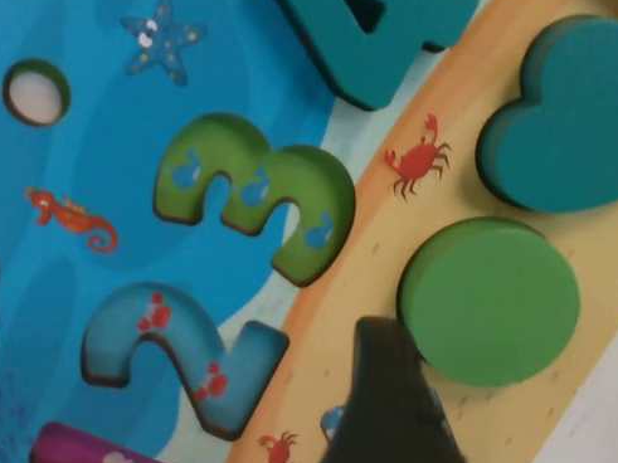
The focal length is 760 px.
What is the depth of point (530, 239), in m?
0.15
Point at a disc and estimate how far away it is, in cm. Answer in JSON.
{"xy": [487, 300], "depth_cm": 15.6}
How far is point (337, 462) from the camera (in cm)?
7.3
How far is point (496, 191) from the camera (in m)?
0.15
